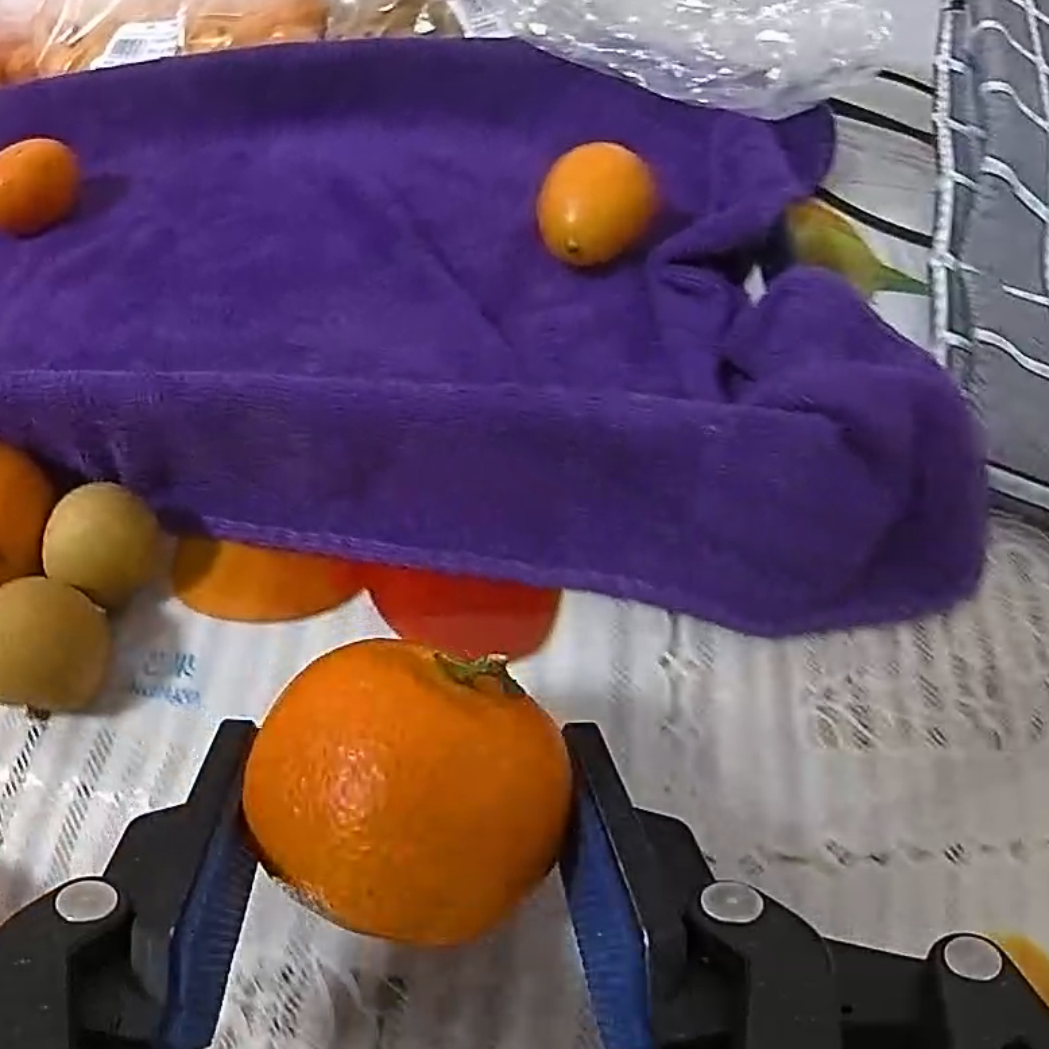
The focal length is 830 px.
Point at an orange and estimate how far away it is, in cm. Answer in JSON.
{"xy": [410, 789], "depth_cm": 8.7}
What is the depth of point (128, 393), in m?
0.156
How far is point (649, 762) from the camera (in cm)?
13.6
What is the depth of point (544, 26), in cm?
26.2
